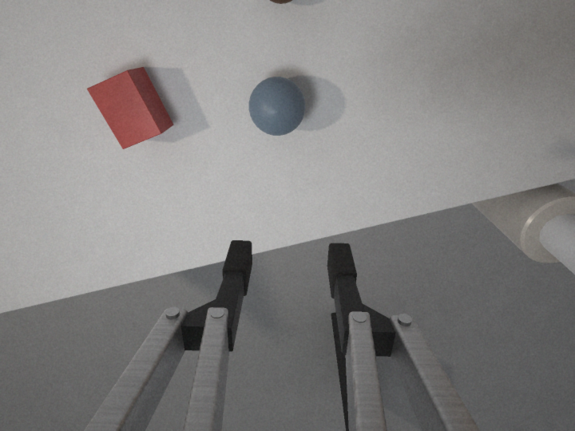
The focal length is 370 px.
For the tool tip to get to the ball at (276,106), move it 15 mm left, 29 mm up and 204 mm forward.
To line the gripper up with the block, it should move 158 mm left and 25 mm up.
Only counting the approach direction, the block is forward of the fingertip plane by 219 mm.
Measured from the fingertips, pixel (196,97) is 282 mm away.
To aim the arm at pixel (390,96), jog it 102 mm right and 29 mm up.
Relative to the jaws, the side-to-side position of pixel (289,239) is 4 mm left.
